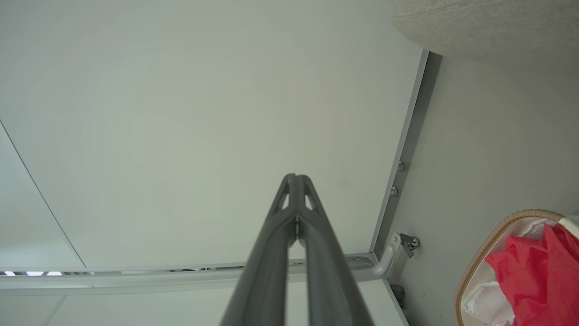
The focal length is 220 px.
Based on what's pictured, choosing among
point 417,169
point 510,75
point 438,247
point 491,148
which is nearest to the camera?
point 510,75

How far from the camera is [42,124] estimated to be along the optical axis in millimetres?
565

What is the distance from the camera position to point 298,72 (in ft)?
1.939

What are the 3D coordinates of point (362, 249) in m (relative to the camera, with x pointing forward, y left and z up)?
(0.934, -0.314, -0.370)

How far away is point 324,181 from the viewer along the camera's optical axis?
2.491 feet

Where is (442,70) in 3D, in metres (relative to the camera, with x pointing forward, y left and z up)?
(0.616, -0.438, 0.263)

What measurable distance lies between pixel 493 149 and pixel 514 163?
0.053m

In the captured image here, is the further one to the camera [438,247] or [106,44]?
[438,247]

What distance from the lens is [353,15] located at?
53.5cm

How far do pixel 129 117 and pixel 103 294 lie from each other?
0.613 metres

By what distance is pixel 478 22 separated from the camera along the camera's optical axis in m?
0.185

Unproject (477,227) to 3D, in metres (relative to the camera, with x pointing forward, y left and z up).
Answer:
(0.515, -0.455, -0.156)

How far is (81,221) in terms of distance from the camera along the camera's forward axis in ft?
2.367

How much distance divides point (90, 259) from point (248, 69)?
0.926 meters

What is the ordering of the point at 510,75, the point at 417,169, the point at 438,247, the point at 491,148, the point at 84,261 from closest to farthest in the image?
the point at 510,75
the point at 491,148
the point at 438,247
the point at 417,169
the point at 84,261

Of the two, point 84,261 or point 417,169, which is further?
point 84,261

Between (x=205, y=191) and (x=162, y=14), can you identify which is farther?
(x=205, y=191)

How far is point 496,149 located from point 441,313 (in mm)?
503

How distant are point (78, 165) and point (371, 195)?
3.100 feet

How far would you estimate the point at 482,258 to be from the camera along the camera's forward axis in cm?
35.5

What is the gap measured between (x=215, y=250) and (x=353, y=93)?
0.746 meters

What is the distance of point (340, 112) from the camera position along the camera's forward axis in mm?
651

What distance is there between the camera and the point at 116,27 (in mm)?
498
